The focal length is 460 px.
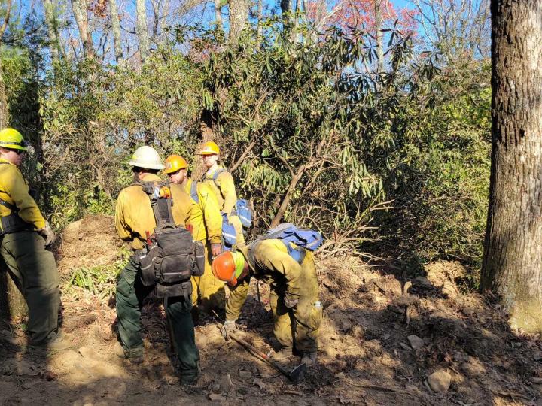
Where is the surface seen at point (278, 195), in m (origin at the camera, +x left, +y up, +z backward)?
(-0.13, 0.11, -7.28)

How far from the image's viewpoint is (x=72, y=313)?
4.96 metres

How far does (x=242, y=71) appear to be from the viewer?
22.2ft

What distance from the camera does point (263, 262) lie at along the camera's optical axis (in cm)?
416

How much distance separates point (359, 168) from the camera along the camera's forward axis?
22.2 ft

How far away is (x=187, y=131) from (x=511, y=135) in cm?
453

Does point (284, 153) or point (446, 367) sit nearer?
point (446, 367)

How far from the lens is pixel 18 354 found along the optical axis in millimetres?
3944

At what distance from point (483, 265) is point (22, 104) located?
22.0ft

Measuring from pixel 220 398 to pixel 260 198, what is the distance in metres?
3.99

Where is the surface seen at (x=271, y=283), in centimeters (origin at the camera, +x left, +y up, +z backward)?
(0, -77, -442)

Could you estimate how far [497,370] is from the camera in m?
4.61

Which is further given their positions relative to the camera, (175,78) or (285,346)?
(175,78)

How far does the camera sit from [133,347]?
4.16 m

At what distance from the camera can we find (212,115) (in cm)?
709

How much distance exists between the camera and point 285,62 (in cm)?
676

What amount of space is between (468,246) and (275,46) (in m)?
4.56

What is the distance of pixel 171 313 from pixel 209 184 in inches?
76.3

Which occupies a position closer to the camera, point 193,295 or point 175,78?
point 193,295

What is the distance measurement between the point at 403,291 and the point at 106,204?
4.87 metres

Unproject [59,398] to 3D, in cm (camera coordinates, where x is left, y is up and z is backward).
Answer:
(159, -147, -346)
